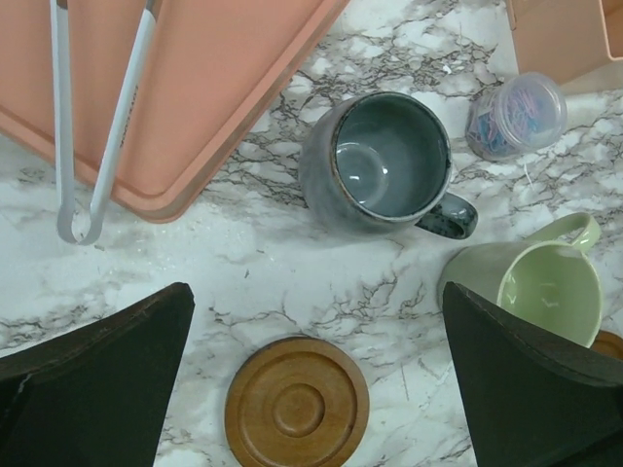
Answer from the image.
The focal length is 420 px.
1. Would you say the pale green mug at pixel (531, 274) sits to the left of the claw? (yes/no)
no
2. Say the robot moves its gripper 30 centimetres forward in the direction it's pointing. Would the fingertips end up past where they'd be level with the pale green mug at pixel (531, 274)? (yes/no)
yes
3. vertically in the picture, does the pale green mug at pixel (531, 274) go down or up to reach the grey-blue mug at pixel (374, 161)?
up
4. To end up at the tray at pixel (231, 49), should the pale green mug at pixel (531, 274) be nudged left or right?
left
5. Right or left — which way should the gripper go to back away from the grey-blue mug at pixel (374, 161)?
left
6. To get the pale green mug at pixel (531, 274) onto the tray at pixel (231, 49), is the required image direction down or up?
up
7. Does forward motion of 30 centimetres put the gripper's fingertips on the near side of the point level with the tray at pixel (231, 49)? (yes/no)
no
